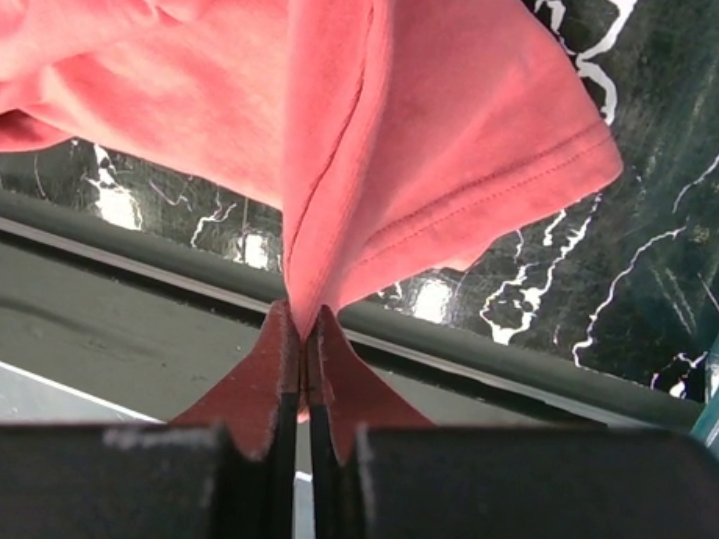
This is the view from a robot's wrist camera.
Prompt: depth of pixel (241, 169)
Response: Looks like 26.7 centimetres.

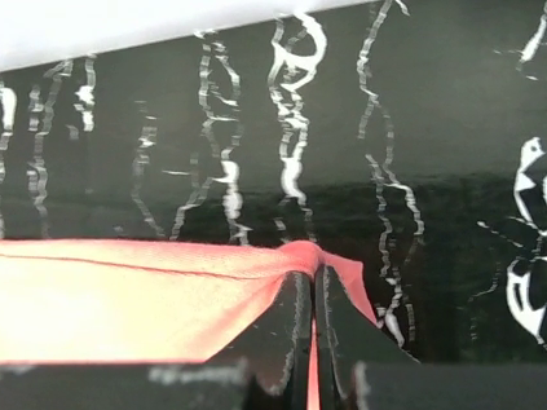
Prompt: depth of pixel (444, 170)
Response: Looks like 21.0 centimetres.

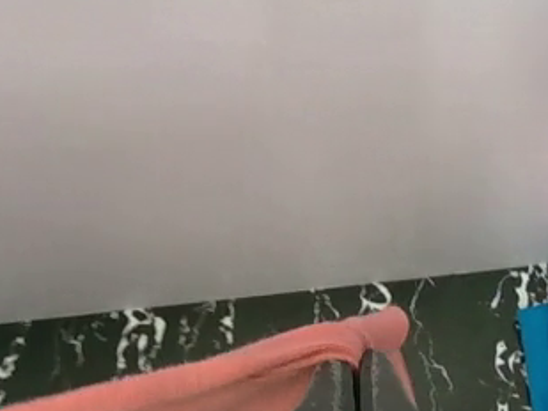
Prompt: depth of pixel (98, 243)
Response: Looks like 56.5 centimetres.

